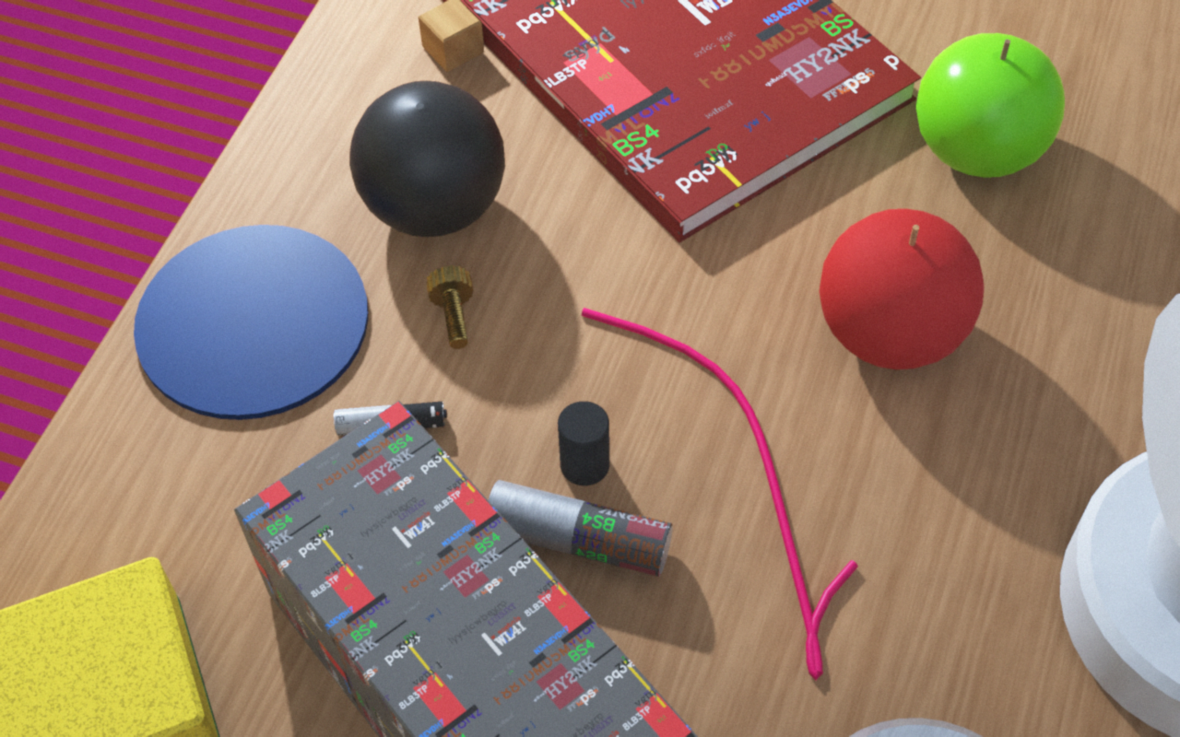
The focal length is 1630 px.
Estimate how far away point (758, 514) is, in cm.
63.9
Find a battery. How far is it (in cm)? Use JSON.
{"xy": [584, 528], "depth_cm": 61.4}
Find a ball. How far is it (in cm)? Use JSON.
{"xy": [427, 158], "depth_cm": 66.6}
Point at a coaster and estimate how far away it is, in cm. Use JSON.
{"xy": [251, 321], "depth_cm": 68.9}
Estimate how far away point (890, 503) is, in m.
0.641
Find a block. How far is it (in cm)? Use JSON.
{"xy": [451, 34], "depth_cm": 75.7}
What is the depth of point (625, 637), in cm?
61.1
